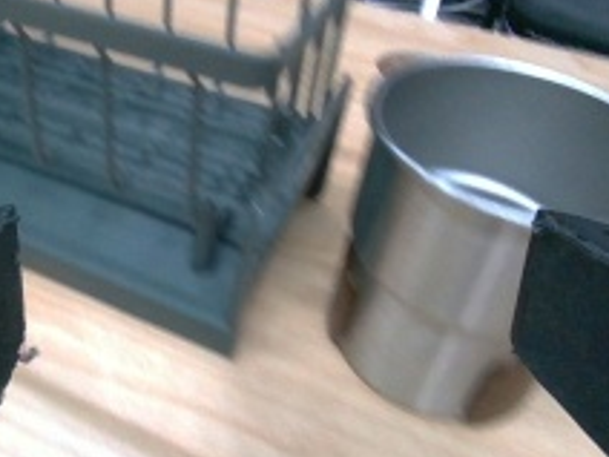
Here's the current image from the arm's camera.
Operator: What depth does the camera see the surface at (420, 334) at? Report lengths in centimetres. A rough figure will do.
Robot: About 18cm.
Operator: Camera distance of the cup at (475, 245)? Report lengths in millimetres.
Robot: I'd estimate 150mm.
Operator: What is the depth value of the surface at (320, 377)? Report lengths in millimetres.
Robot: Maybe 200mm.
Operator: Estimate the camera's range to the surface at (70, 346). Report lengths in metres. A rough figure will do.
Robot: 0.19m, roughly.
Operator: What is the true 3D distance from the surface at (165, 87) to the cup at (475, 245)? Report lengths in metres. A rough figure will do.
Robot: Best guess: 0.15m.
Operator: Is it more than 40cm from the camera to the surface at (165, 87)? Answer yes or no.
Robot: No.
